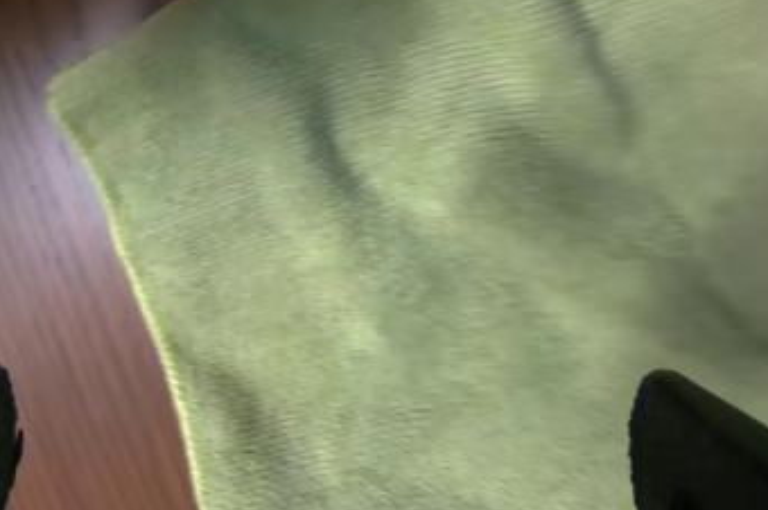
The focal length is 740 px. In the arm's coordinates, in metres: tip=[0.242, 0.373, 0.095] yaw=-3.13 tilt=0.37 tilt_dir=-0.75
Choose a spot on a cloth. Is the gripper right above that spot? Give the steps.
Cloth: pixel (586, 125)
Where the gripper would land: (427, 216)
Error right in the picture: about 0.038 m
Error up in the picture: about 0.027 m
Picture right, in the arm's axes = (cos(yaw), sin(yaw)) = (cos(-3.13), sin(-3.13)) = (-1.000, -0.012)
Picture up, in the arm's axes = (-sin(yaw), cos(yaw)) = (0.012, -1.000)
Move = error right * picture right + error up * picture up = 0.038 * (-1.000, -0.012) + 0.027 * (0.012, -1.000) = (-0.038, -0.027) m
New position = tip + move = (0.242, 0.373) + (-0.038, -0.027) = (0.204, 0.346) m
Length of the move = sqrt((-0.038)^2 + (-0.027)^2) = 0.047 m
Lined up (within 0.02 m)? 0.047 >= 0.02, so no
